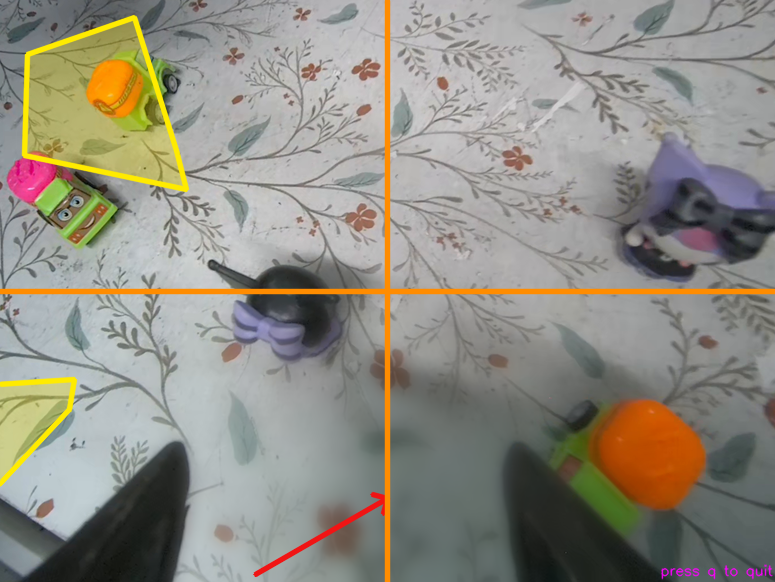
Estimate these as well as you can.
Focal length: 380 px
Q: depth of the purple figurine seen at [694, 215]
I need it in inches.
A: 5.3 in
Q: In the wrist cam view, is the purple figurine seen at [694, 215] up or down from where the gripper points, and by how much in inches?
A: Up 1.4 in
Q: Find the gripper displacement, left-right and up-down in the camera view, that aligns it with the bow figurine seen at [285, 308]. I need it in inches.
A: Left 0.9 in / up 0.1 in
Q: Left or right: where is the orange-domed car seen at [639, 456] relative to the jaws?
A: Right
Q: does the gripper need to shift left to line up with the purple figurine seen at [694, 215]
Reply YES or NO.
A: NO
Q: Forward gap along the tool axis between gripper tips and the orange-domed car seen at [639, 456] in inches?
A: 0.7 in
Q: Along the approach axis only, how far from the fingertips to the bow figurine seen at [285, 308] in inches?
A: 2.3 in
